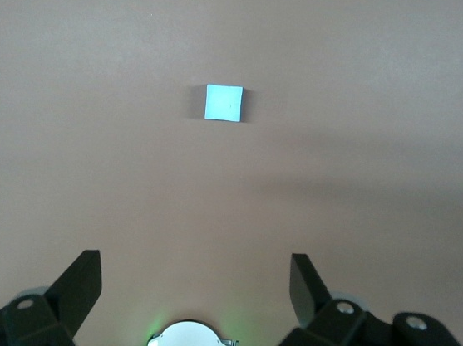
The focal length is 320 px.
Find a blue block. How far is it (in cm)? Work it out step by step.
Pixel: (224, 99)
Opposite edges: (206, 101), (240, 104)
Size in pixels = sqrt((240 - 206)**2 + (104 - 101)**2) = 34 px
Physical size ~ 5.9 cm
Depth = focal length * physical size / size in pixels = 320 * 5.9 / 34 = 55.5 cm
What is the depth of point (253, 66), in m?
0.596
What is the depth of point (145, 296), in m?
0.703
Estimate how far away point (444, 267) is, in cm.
66.3
